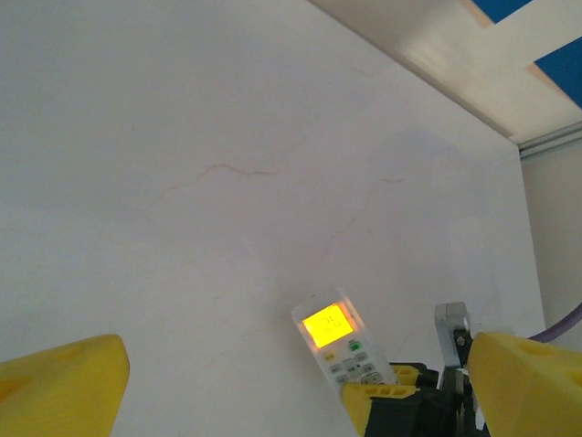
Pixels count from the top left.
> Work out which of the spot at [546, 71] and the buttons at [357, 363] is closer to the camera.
I'd say the buttons at [357, 363].
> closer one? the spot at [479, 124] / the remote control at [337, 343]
The nearer one is the remote control at [337, 343].
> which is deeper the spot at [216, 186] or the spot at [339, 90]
The spot at [339, 90] sits farther back.
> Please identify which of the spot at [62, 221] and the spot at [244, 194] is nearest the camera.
The closer one is the spot at [62, 221].
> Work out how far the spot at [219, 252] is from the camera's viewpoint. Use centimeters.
It's about 34.2 centimeters away.
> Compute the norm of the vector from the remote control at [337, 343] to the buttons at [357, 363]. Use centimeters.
Just about 2.4 centimeters.
